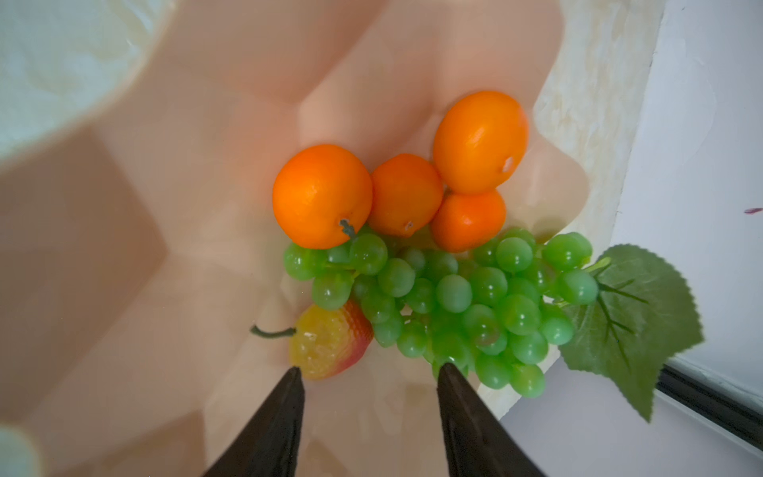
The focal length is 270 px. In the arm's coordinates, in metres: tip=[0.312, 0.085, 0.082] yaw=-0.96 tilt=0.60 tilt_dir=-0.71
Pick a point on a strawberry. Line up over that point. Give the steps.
Strawberry: pixel (326, 347)
Where the gripper would land: (326, 318)
Error right in the image ≈ -0.001 m
Error up in the image ≈ -0.014 m
Image right, in the arm's axes = (cos(yaw), sin(yaw)) = (cos(-0.96), sin(-0.96)) = (0.574, -0.819)
Image up, in the arm's axes = (-sin(yaw), cos(yaw)) = (0.819, 0.574)
Move = error right × image right + error up × image up = -0.001 × (0.574, -0.819) + (-0.014) × (0.819, 0.574) = (-0.012, -0.007) m
New position = tip + move = (0.312, 0.085) + (-0.012, -0.007) = (0.300, 0.078) m
Length of the move = √((-0.012)² + (-0.007)²) = 0.014 m
Lined up before the move (within 0.02 m)? 0.014 < 0.02, so yes
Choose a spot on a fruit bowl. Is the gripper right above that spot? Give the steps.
Fruit bowl: pixel (165, 206)
Where the gripper would land: (326, 318)
Error right in the image ≈ -0.051 m
Error up in the image ≈ 0.058 m
Image right, in the arm's axes = (cos(yaw), sin(yaw)) = (cos(-0.96), sin(-0.96)) = (0.574, -0.819)
Image up, in the arm's axes = (-sin(yaw), cos(yaw)) = (0.819, 0.574)
Move = error right × image right + error up × image up = -0.051 × (0.574, -0.819) + 0.058 × (0.819, 0.574) = (0.018, 0.075) m
New position = tip + move = (0.312, 0.085) + (0.018, 0.075) = (0.330, 0.160) m
Length of the move = √(0.018² + 0.075²) = 0.077 m
Lined up (within 0.02 m)? 0.077 ≥ 0.02, so no
